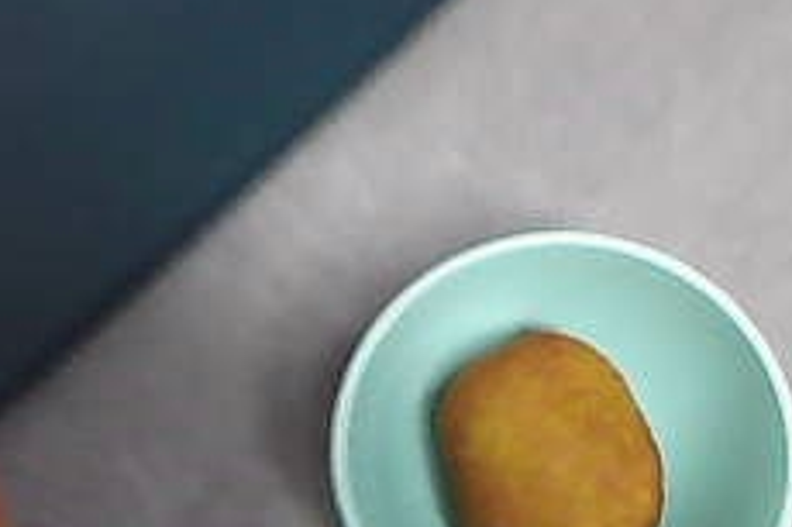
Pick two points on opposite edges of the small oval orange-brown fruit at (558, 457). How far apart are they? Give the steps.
True span ≈ 5.8 cm
Edge pixels: (451, 512), (642, 416)
Span in the image = √((642 − 451)² + (512 − 416)²) = 214 px
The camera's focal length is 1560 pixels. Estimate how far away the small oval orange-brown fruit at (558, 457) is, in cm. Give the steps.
Depth = focal length × true span / span in the image = 1560 × 5.8 / 214 = 42.3 cm
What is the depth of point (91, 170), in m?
0.462
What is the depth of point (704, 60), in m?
0.507
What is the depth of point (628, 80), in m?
0.500
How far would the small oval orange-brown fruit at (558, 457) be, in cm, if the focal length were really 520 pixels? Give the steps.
Depth = focal length × true span / span in the image = 520 × 5.8 / 214 = 14.1 cm
